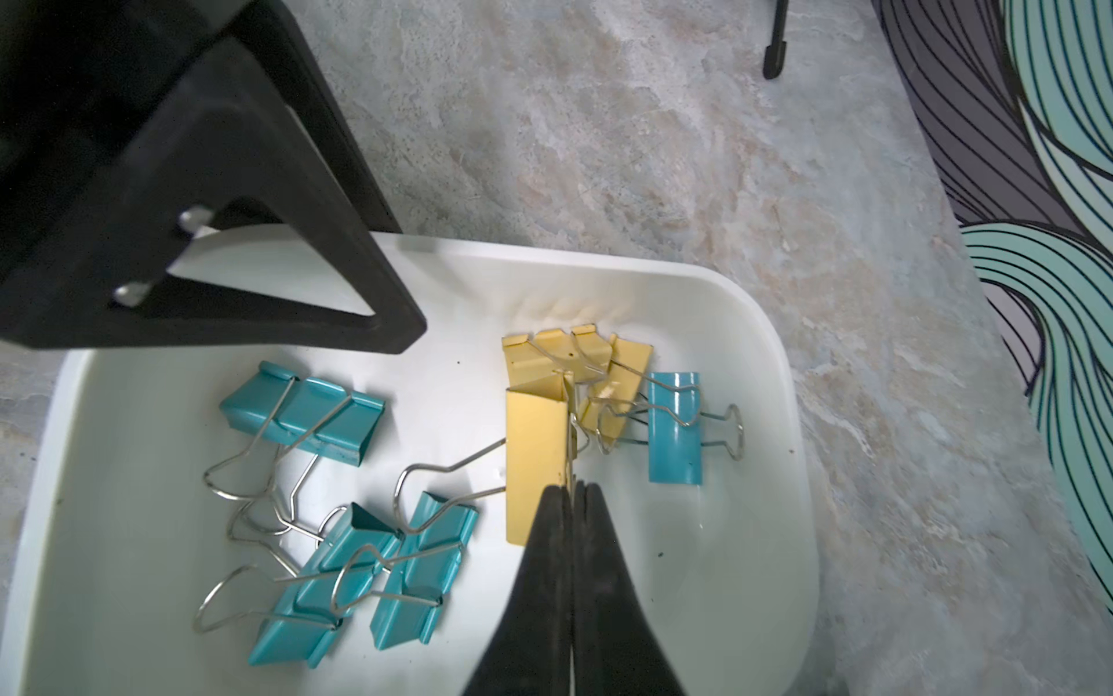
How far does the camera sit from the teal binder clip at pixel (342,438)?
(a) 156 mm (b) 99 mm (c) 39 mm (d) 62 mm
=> (a) 156 mm
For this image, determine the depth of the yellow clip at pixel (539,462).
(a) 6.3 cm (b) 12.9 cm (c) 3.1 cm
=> (b) 12.9 cm
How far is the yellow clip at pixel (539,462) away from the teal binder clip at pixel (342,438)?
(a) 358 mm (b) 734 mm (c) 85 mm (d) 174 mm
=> (c) 85 mm
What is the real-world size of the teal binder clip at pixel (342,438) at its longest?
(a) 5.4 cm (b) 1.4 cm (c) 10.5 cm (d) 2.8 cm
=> (a) 5.4 cm
